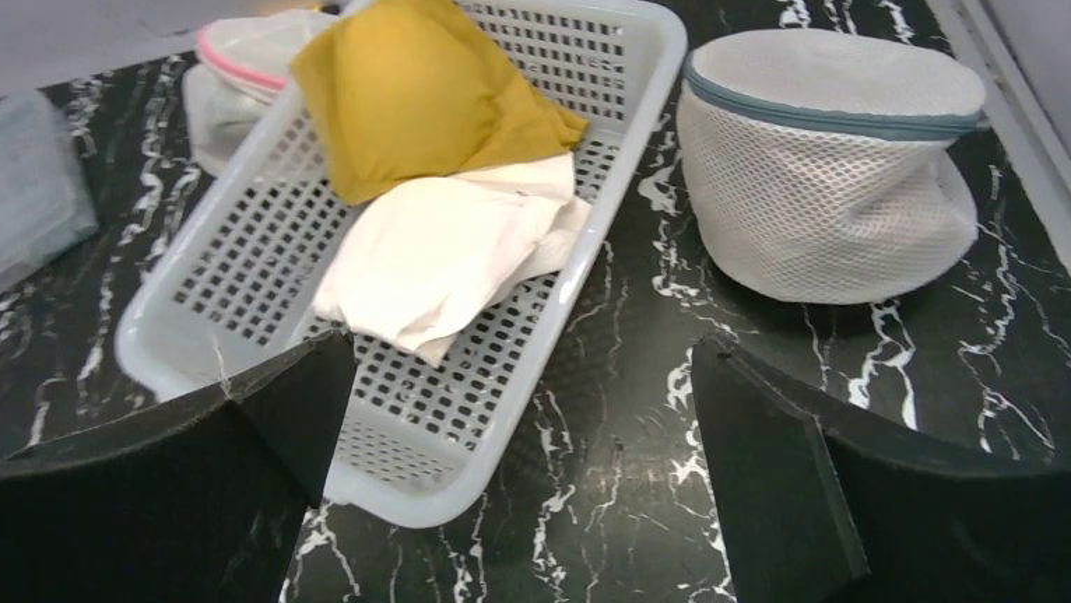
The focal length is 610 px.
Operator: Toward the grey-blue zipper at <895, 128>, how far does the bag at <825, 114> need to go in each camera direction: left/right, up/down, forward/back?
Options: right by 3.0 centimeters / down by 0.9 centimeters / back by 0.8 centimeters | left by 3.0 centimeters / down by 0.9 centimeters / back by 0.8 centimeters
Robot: right by 3.0 centimeters / down by 0.9 centimeters / back by 0.8 centimeters
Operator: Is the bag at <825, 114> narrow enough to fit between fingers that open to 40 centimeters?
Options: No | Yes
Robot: Yes
